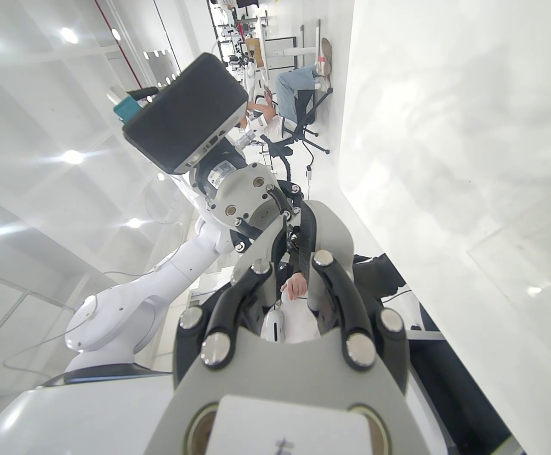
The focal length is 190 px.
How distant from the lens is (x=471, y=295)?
196 mm

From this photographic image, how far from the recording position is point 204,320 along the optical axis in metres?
0.070

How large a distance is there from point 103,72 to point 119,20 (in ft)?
4.540

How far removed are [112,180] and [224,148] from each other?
5.894 m

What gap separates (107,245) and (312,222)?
574.0cm

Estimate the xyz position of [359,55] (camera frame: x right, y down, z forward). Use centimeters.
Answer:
(11.1, -25.9, 31.6)

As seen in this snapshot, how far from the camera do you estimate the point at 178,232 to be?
559.6 cm

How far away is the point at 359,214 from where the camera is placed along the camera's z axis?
0.414 meters

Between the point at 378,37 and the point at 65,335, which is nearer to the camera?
the point at 378,37

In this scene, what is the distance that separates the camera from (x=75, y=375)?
0.291 m

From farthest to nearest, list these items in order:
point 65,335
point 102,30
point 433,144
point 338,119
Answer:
point 102,30 > point 338,119 > point 65,335 > point 433,144

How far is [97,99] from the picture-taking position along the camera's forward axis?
4.287 meters

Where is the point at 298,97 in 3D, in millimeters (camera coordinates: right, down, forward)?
(76, -1272, 2108)

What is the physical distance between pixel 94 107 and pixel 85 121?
0.414m

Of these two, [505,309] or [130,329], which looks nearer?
[505,309]

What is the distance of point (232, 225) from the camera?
0.581 ft

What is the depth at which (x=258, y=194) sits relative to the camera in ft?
0.593

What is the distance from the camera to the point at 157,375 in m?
0.319

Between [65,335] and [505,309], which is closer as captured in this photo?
[505,309]

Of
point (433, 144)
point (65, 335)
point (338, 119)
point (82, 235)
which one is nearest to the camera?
point (433, 144)

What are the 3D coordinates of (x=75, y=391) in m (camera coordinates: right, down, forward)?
(-0.302, 0.249, 0.262)

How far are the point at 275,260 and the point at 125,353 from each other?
0.475m

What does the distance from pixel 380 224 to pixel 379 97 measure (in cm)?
20.2
